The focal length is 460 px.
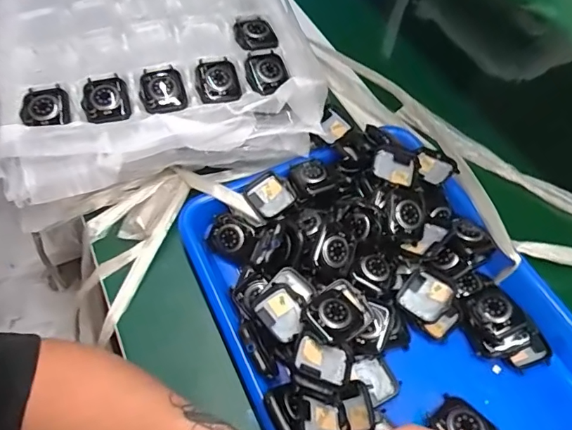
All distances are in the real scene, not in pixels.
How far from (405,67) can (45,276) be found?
172.3cm

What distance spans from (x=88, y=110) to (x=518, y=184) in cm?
41.6

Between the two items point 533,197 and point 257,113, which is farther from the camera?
point 533,197

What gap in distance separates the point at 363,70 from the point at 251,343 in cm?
33.2

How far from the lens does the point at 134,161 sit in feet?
1.285

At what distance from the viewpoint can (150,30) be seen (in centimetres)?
44.6

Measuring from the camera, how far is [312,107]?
42.4cm

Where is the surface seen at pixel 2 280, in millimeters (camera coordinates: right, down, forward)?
(-664, 153, 1069)

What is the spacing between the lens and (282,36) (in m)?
0.467

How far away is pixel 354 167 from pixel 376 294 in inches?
4.80

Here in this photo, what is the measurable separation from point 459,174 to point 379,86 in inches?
6.05

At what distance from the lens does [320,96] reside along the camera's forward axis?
43.4 centimetres

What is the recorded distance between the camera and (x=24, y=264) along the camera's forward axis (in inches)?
42.64

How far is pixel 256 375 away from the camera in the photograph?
331mm

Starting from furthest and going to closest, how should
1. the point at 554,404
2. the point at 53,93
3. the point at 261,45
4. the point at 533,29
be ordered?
the point at 533,29
the point at 261,45
the point at 53,93
the point at 554,404

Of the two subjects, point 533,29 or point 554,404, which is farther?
point 533,29

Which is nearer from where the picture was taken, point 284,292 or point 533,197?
point 284,292

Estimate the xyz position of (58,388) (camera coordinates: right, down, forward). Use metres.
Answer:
(-0.151, 0.115, 0.304)

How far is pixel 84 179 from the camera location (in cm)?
38.0

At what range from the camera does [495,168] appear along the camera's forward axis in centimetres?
48.4

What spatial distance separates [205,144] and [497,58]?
2.280 feet

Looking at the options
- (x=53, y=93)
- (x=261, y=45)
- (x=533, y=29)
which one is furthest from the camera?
(x=533, y=29)

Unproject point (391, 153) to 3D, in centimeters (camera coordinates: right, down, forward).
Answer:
(9.5, -5.6, 42.3)
